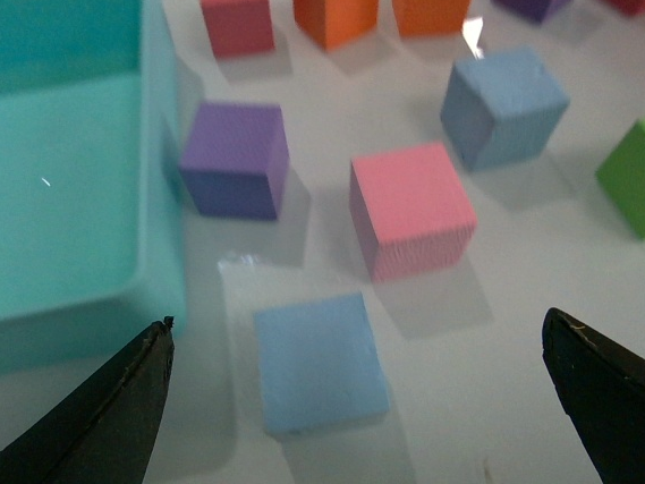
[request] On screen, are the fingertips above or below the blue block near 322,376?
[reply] above
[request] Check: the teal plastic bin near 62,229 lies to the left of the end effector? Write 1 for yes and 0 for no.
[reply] 1
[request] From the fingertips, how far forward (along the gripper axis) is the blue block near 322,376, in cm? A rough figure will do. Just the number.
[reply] 7
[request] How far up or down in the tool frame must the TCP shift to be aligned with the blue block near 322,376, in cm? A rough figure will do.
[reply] down: 11
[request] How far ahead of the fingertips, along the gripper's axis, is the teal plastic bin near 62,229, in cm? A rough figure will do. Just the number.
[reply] 22
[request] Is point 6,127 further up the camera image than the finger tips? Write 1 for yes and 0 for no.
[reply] 1
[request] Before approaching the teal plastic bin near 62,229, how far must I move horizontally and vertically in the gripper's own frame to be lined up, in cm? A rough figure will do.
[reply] left: 19; down: 11
